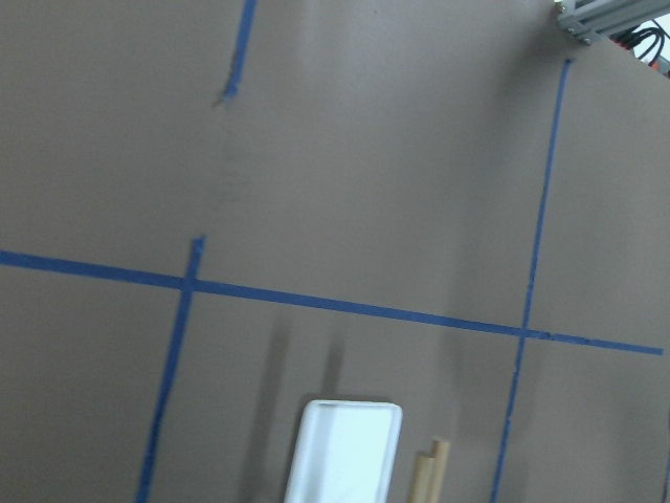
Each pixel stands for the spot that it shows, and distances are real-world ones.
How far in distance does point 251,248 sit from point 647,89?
0.637 metres

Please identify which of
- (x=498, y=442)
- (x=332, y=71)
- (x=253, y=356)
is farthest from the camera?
(x=498, y=442)

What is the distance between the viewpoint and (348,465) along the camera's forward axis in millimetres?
471

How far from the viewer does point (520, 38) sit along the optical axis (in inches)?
22.46

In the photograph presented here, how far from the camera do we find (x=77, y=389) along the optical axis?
357mm

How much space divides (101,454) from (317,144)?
309 millimetres

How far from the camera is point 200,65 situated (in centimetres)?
39.2

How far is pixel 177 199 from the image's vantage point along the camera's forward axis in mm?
387

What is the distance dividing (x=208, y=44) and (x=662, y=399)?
2.638ft

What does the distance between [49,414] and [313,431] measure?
0.217 meters

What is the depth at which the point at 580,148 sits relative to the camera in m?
0.630

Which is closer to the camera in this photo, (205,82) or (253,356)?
(205,82)

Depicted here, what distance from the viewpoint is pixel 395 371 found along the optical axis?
49.6cm

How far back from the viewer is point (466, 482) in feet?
1.806

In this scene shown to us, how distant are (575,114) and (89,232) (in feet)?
1.894

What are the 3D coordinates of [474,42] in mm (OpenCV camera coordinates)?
(153, -233, 535)

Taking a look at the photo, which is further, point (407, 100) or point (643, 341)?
point (643, 341)

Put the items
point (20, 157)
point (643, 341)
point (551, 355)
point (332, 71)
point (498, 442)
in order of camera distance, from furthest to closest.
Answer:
point (643, 341) → point (551, 355) → point (498, 442) → point (332, 71) → point (20, 157)

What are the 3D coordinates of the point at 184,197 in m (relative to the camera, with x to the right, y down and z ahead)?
(-0.120, -0.045, 0.389)

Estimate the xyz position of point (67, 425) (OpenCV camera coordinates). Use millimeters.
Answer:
(-195, 125, 354)

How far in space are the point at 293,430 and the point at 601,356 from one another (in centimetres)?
46.0

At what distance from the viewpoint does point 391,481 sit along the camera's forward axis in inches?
19.63

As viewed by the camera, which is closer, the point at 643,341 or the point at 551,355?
the point at 551,355
